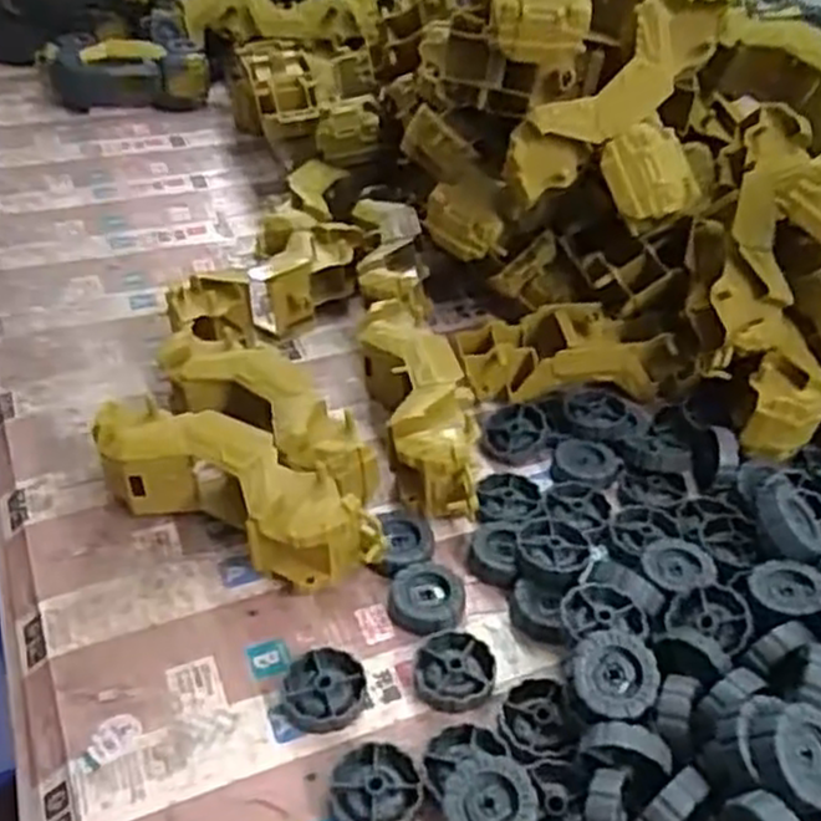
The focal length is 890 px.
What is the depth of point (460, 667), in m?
0.42
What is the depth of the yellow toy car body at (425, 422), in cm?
54.6
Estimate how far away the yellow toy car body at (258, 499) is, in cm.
48.1
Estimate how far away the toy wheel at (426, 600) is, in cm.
45.8
